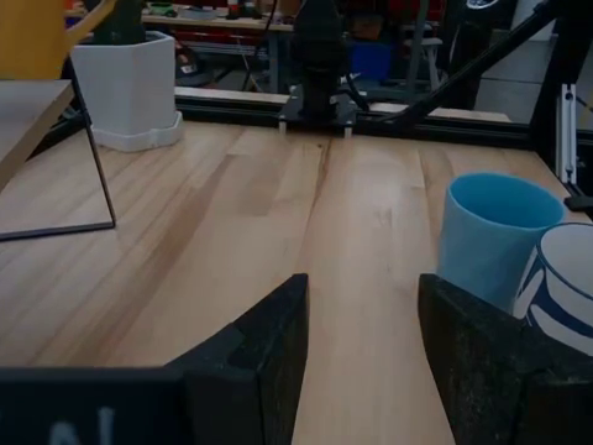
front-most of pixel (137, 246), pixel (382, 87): pixel (137, 246)
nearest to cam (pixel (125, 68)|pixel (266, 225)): pixel (266, 225)
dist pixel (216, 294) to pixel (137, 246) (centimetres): 11
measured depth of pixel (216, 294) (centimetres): 35
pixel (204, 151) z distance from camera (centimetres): 60
